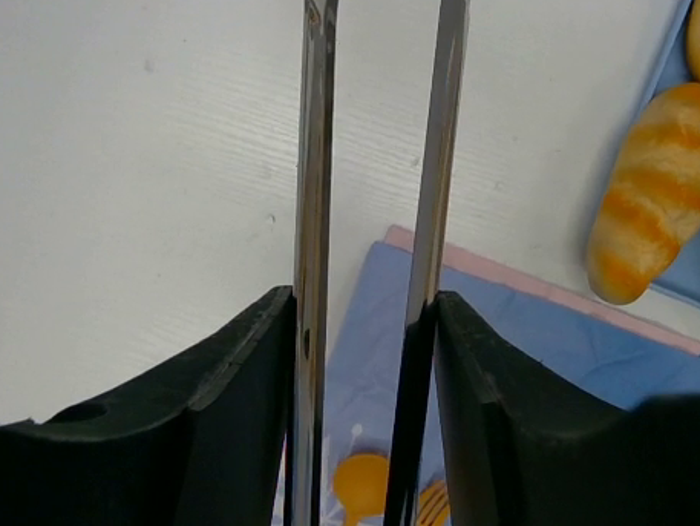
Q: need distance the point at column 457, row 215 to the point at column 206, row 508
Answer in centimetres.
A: Roughly 28.7 cm
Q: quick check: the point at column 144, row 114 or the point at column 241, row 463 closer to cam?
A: The point at column 241, row 463
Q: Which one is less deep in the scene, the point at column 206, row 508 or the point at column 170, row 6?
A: The point at column 206, row 508
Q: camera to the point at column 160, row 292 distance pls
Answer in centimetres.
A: Roughly 35.7 cm
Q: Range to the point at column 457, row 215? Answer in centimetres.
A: Roughly 34.8 cm
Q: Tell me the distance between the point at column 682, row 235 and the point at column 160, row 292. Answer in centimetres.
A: Roughly 29.5 cm
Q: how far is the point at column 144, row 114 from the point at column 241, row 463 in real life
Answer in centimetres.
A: Roughly 29.3 cm
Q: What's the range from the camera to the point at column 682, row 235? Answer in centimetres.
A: Roughly 31.0 cm
